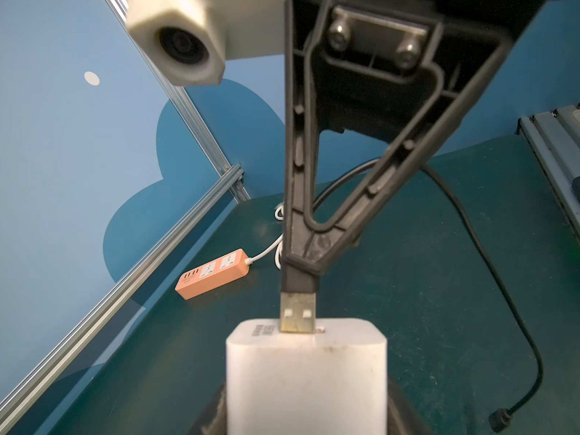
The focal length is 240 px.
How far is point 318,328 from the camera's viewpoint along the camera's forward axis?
0.253ft

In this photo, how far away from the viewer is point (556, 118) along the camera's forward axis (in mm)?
393

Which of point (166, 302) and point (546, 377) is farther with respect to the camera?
point (166, 302)

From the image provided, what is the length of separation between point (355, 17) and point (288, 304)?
78mm

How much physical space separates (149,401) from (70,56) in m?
0.606

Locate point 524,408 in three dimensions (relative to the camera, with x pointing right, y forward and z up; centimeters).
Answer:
(18.3, 16.8, -13.9)

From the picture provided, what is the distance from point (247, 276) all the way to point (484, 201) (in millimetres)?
399

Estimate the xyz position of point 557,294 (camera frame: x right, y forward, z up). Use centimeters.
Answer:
(25.8, 21.3, -6.9)

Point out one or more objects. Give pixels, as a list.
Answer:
- white charger block (306,376)

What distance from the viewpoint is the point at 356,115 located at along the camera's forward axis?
8.9 centimetres

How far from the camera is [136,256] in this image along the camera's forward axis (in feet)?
1.830

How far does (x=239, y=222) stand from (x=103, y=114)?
349 millimetres

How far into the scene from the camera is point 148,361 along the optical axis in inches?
15.76

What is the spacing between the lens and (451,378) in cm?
20.4

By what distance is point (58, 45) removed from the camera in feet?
1.673

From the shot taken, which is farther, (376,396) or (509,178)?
(509,178)

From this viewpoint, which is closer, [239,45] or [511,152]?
[239,45]

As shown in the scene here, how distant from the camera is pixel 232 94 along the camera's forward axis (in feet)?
2.042
